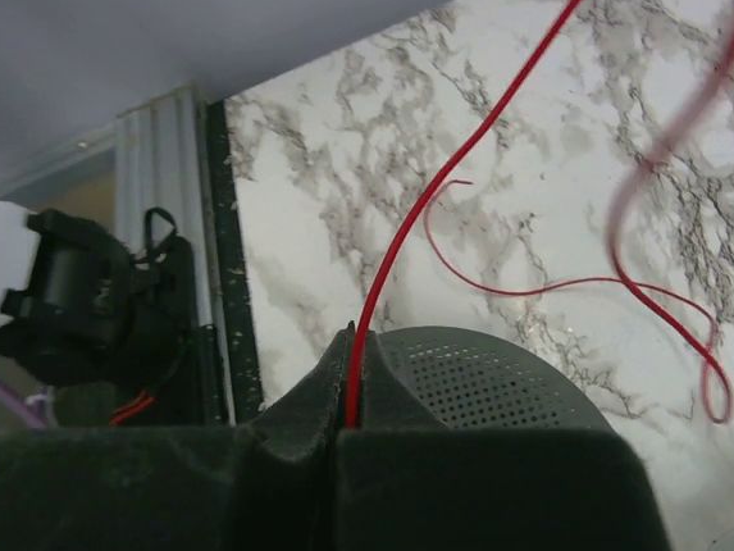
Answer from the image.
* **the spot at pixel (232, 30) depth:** 49.1 cm
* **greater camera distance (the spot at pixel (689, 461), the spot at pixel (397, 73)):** the spot at pixel (397, 73)
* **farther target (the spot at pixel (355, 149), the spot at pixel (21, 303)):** the spot at pixel (355, 149)
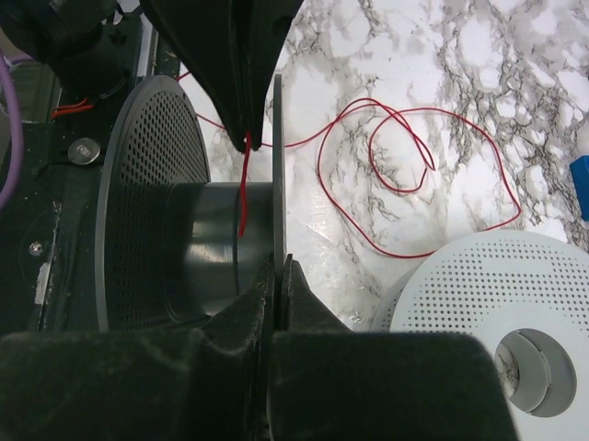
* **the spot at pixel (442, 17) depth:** 44.3 cm
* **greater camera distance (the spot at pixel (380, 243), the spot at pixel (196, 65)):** the spot at pixel (380, 243)
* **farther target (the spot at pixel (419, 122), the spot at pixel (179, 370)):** the spot at pixel (419, 122)
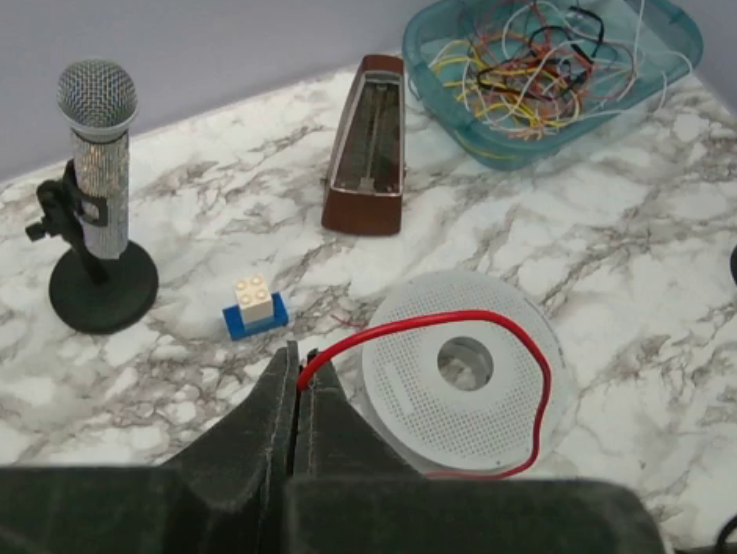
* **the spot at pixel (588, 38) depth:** 89.1 cm
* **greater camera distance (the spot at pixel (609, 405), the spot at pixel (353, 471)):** the spot at pixel (609, 405)
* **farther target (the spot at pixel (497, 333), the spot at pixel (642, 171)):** the spot at pixel (642, 171)
